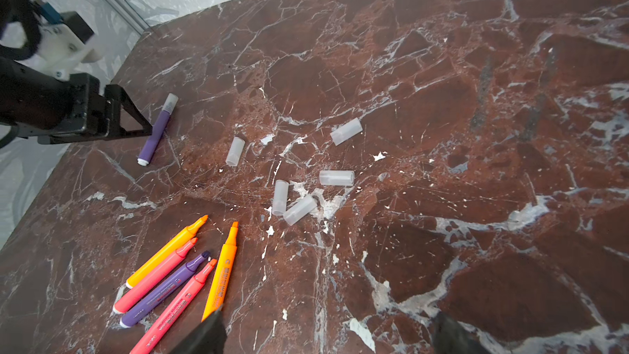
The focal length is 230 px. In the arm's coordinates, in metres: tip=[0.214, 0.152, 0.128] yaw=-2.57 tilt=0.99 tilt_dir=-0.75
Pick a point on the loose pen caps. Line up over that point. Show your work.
Loose pen caps: at (337, 178)
Spot straight below the gripper: (377, 320)
Error right in the image: about -0.029 m
Error up in the image: about 0.125 m
Image right, in the arm's axes = (cos(yaw), sin(yaw)) = (cos(-2.57), sin(-2.57)) = (-0.841, -0.541)
Image up, in the arm's axes = (-sin(yaw), cos(yaw)) = (0.541, -0.841)
Move = error right * image right + error up * image up = -0.029 * (-0.841, -0.541) + 0.125 * (0.541, -0.841) = (0.092, -0.089) m
Target = tip + move = (0.214, 0.152) + (0.092, -0.089) = (0.306, 0.063) m
Distance to move = sqrt(0.092^2 + (-0.089)^2) = 0.128 m
Lined up before moving (within 0.02 m)? 0.128 >= 0.02, so no
